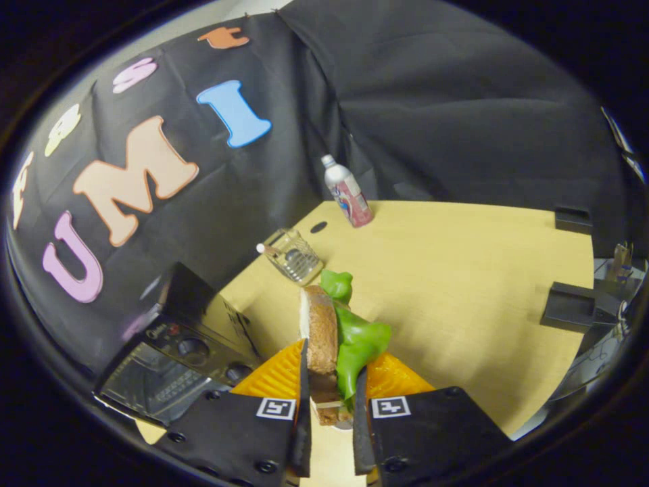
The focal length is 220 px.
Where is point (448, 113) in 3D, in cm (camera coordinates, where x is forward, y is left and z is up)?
(52.3, -40.1, 50.4)

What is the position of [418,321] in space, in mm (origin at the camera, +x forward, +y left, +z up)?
(245, -117, -112)

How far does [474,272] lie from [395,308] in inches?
5.09

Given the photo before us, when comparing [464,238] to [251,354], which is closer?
[251,354]

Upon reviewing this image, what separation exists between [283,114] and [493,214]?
29.37 inches

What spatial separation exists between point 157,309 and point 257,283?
0.394 metres

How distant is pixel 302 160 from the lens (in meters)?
0.744

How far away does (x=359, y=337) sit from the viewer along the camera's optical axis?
0.360 ft

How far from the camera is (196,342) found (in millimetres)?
177

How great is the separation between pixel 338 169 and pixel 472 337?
1.395ft

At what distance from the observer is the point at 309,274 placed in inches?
16.91

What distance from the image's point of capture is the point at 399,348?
0.225 m

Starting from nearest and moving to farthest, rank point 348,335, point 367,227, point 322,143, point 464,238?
1. point 348,335
2. point 464,238
3. point 367,227
4. point 322,143

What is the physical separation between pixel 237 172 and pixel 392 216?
500mm

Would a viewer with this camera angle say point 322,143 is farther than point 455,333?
Yes

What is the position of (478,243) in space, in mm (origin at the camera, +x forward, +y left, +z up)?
(297, -250, 3)

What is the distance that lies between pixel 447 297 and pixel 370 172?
84.4 centimetres

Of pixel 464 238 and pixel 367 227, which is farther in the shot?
pixel 367 227

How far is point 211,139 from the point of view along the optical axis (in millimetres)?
564

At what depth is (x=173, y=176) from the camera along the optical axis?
525 millimetres

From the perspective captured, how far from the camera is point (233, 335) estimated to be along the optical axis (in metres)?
0.274

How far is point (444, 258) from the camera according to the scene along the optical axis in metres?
0.310

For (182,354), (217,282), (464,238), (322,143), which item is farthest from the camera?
(322,143)
